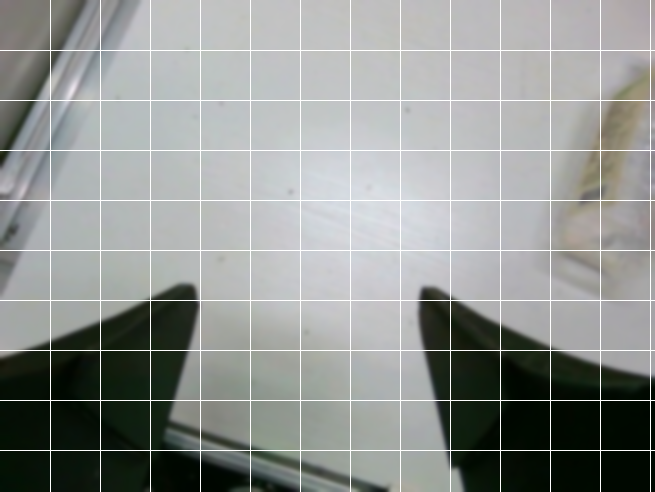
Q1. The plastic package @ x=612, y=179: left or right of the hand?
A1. Right.

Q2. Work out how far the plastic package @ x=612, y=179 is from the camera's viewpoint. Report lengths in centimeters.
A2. Approximately 32.1 centimetres.

